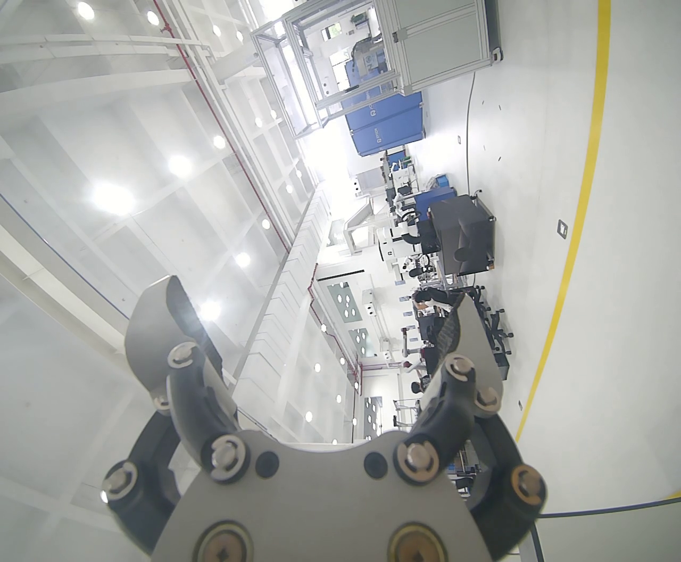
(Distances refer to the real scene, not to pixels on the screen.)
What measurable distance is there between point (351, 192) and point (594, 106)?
282.11 inches

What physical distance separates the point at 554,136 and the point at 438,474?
6.746 ft

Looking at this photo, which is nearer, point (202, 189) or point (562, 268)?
point (562, 268)

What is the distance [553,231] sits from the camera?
163.7 centimetres

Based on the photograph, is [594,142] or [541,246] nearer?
[594,142]

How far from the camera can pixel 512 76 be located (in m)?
1.628

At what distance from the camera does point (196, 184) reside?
4358 millimetres

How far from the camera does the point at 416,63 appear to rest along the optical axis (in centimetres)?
176.1

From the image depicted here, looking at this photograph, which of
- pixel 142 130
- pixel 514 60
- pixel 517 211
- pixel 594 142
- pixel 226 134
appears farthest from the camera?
pixel 226 134

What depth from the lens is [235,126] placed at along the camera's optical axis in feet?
17.805

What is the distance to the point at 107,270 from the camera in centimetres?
273.7

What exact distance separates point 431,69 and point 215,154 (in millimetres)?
4456

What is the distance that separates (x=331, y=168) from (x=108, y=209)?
20.495 ft

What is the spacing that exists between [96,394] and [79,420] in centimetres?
33.2

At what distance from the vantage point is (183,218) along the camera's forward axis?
406.8 centimetres

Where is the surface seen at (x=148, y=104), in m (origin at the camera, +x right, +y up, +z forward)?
(-2.848, 2.857, 3.814)

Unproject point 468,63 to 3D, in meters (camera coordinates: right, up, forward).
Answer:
(1.026, 1.596, 1.729)

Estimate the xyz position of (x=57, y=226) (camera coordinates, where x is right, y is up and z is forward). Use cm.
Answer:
(-265.0, 55.9, 231.4)

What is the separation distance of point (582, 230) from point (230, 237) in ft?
16.543

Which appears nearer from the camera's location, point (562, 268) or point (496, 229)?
point (562, 268)

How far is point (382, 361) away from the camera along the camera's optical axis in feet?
26.356

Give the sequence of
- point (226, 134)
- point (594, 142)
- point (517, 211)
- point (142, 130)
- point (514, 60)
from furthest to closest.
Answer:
point (226, 134), point (142, 130), point (517, 211), point (514, 60), point (594, 142)

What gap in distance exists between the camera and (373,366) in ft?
26.749
